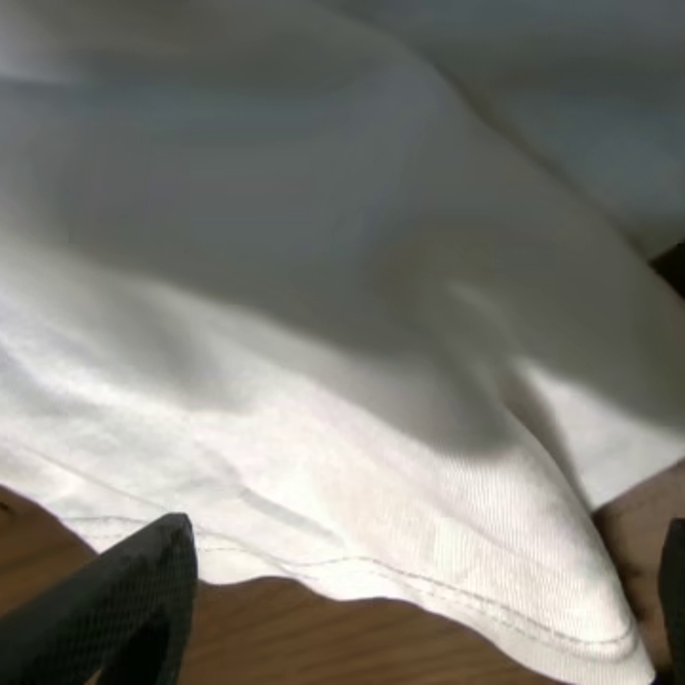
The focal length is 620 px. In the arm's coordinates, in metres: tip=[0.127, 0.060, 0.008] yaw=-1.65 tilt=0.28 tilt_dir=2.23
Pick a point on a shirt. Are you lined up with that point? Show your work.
Shirt: at (398, 383)
Where the gripper would land: (447, 488)
Gap right in the picture ~ -0.009 m
Gap up in the picture ~ 0.020 m
Picture right, in the arm's axes = (cos(yaw), sin(yaw)) = (cos(-1.65), sin(-1.65)) = (-0.079, -0.997)
Picture up, in the arm's axes = (-sin(yaw), cos(yaw)) = (0.997, -0.079)
Move = gap right * picture right + gap up * picture up = -0.009 * (-0.079, -0.997) + 0.020 * (0.997, -0.079) = (0.021, 0.007) m
Target = tip + move = (0.127, 0.060) + (0.021, 0.007) = (0.148, 0.067) m
Distance to move = sqrt(0.021**2 + 0.007**2) = 0.022 m
Lined up (within 0.02 m)? 0.022 >= 0.02, so no
